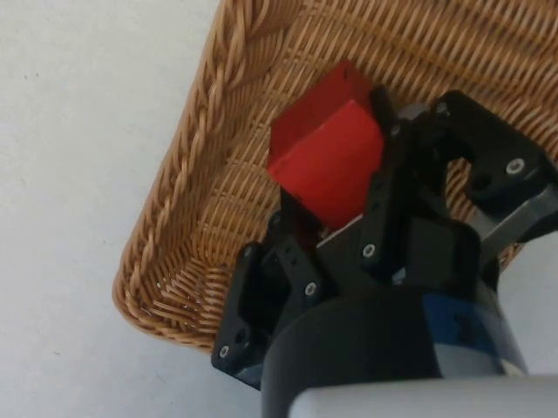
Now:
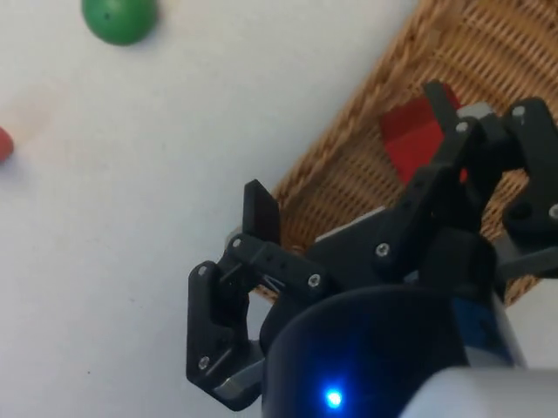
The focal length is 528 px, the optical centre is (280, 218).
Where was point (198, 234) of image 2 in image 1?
[101, 272]
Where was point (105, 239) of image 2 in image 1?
[1, 295]
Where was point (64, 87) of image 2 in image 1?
out of view
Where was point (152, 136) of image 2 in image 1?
[4, 173]
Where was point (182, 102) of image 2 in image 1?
[22, 127]
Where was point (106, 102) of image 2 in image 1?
out of view
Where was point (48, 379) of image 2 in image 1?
out of view
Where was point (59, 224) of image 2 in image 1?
out of view
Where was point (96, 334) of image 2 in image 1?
[34, 393]
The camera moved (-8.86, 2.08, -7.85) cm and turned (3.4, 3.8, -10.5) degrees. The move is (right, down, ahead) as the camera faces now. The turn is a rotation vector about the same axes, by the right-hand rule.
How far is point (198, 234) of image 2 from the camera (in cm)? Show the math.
Same point in image 1: (101, 272)
Lens distortion: small
Corrected for the turn = (101, 272) rotated by (-3.4, -3.8, 10.5) degrees = (50, 268)
Parallax in x = 50 - 198 = -148 px
Pixels from centre = 50 - 280 = -230 px
Depth = (focal length × move right - pixels from centre × move ahead) / parallax = (528 × (-8.86) - (-230) × (-7.85)) / (-148) = (-4678.08 - 1805.5) / (-148) = -6483.58 / (-148) = 43.8 cm
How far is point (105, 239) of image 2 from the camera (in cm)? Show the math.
Same point in image 1: (1, 295)
Lens distortion: small
Corrected for the turn = (1, 295) rotated by (-3.4, -3.8, 10.5) degrees = (-61, 273)
Parallax in x = -61 - 105 = -166 px
Pixels from centre = -61 - 280 = -341 px
Depth = (focal length × move right - pixels from centre × move ahead) / parallax = (528 × (-8.86) - (-341) × (-7.85)) / (-166) = (-4678.08 - 2676.85) / (-166) = -7354.93 / (-166) = 44.3 cm
